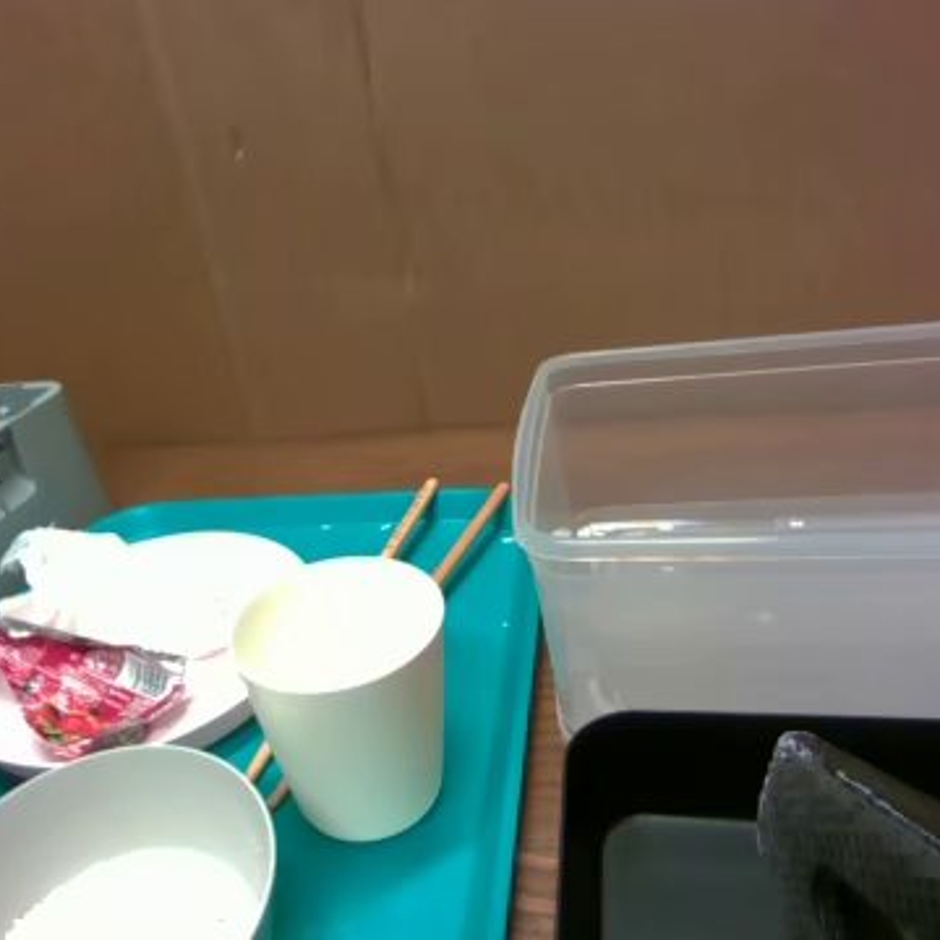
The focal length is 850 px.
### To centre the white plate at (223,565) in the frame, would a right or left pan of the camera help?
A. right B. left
B

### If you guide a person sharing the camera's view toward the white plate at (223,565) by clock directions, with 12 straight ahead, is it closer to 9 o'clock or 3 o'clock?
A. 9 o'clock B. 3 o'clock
A

